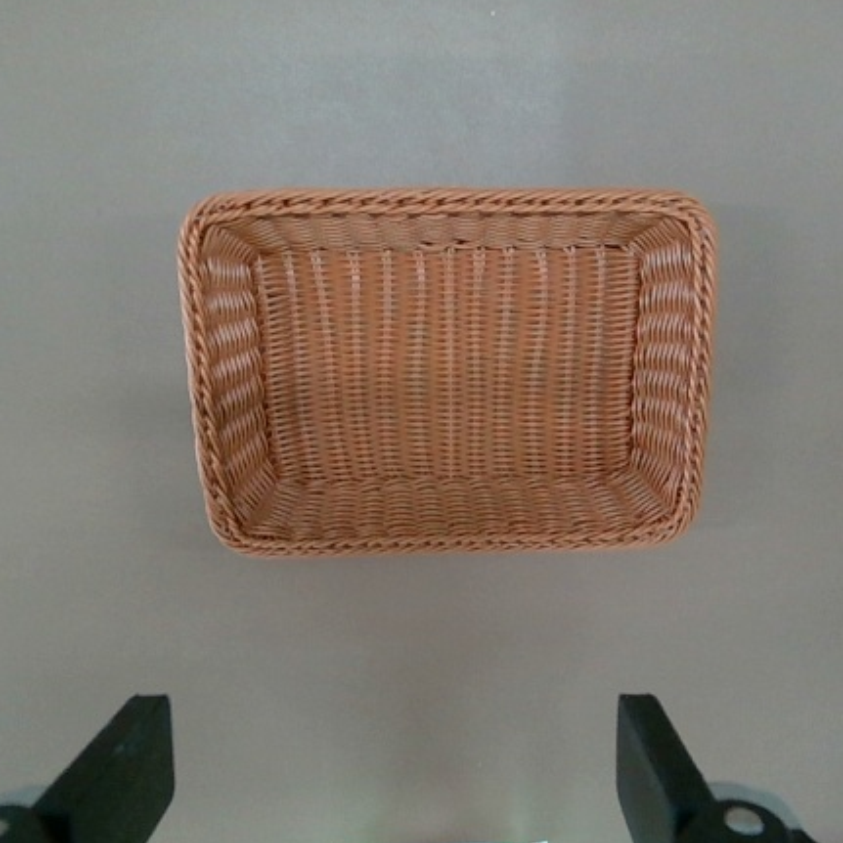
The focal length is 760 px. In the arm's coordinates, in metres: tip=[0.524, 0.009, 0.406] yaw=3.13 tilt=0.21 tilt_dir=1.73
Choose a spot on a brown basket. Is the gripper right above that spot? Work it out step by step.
Brown basket: at (435, 368)
Where the gripper would land: (408, 351)
Offset right in the image ≈ 0.018 m
Offset up in the image ≈ -0.014 m
Image right, in the arm's axes = (cos(yaw), sin(yaw)) = (cos(3.13), sin(3.13)) = (-1.000, 0.012)
Image up, in the arm's axes = (-sin(yaw), cos(yaw)) = (-0.012, -1.000)
Move = offset right × image right + offset up × image up = 0.018 × (-1.000, 0.012) + (-0.014) × (-0.012, -1.000) = (-0.018, 0.014) m
Target = tip + move = (0.524, 0.009) + (-0.018, 0.014) = (0.506, 0.023) m
Distance to move = √((-0.018)² + 0.014²) = 0.023 m
Lined up (within 0.02 m)? 0.023 ≥ 0.02, so no
